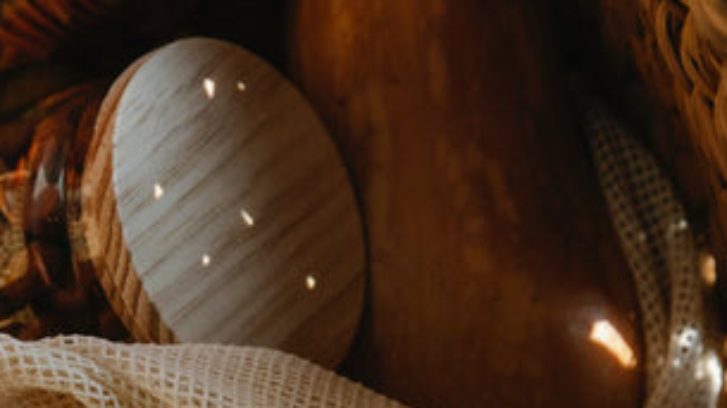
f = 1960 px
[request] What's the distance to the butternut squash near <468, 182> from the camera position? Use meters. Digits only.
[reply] 0.509
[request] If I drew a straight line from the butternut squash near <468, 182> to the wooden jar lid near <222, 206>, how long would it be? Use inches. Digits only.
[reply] 2.5
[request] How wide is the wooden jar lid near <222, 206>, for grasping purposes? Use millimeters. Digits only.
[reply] 93
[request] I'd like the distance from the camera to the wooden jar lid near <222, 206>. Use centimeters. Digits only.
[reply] 50.6
